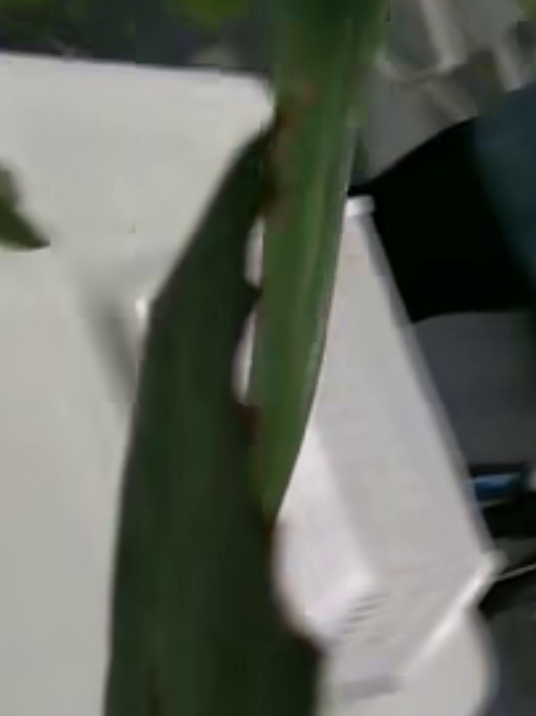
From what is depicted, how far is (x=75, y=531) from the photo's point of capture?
68.6 cm

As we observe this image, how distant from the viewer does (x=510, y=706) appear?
9.995 ft

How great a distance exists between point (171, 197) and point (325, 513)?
1.037 feet

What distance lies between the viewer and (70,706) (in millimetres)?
630

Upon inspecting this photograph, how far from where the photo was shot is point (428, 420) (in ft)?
3.137

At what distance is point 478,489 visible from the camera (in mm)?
1506

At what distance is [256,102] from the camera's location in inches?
44.20

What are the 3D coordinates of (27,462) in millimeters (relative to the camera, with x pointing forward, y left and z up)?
(668, 155, -68)

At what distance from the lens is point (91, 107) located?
859 mm

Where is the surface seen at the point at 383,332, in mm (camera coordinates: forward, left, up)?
(961, -106, 22)

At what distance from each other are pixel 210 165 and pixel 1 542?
1.583 feet

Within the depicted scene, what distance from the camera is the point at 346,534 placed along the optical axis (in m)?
0.967

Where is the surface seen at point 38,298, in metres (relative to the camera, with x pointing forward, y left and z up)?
(0.728, 0.160, 0.041)

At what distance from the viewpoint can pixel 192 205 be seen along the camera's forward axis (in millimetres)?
943
